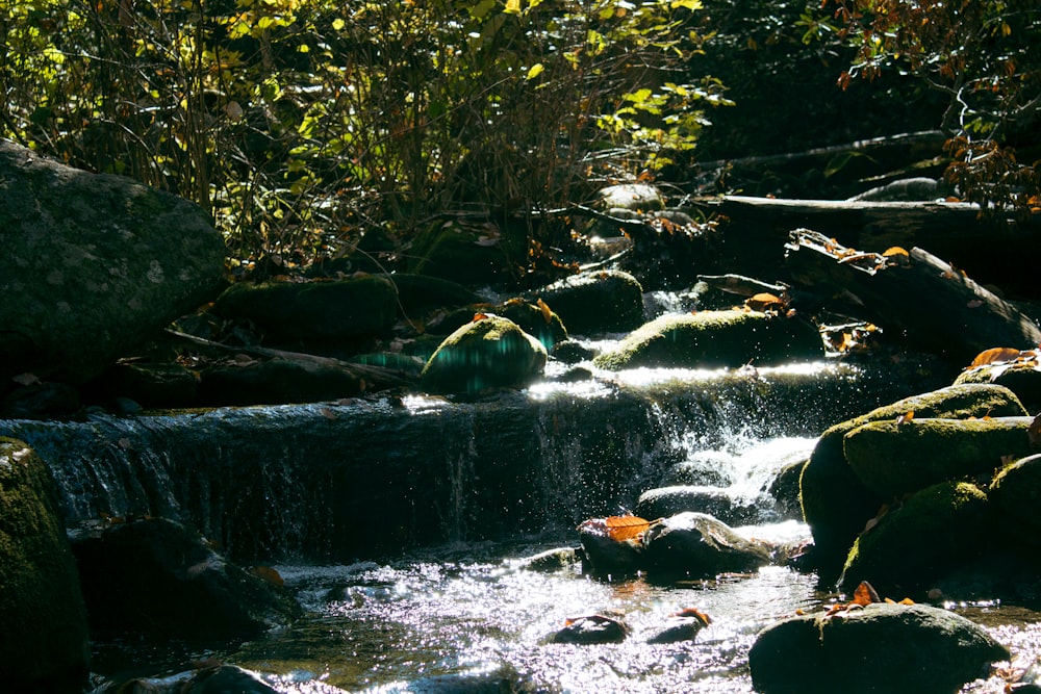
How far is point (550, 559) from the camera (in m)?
5.566
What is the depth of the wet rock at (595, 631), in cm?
431.6
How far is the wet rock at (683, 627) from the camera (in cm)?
432.8
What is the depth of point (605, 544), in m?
5.406
